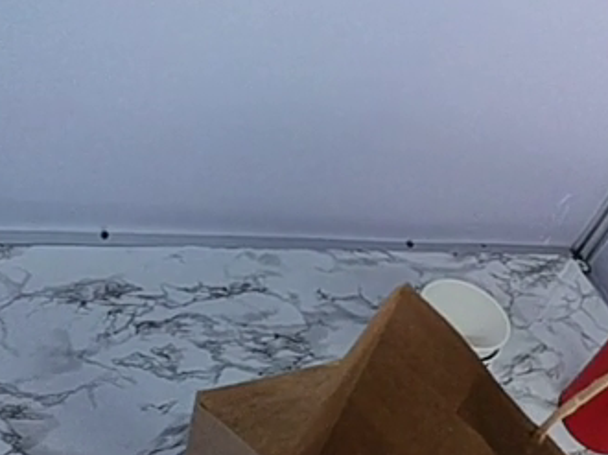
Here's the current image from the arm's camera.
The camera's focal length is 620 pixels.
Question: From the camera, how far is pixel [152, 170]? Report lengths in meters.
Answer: 0.683 meters

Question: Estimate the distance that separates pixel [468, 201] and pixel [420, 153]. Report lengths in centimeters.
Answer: 12.9 centimeters

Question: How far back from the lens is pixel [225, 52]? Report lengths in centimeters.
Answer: 61.3 centimeters

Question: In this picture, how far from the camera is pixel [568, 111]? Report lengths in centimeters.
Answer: 77.9 centimeters

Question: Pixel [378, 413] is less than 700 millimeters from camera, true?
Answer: Yes

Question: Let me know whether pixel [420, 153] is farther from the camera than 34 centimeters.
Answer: Yes

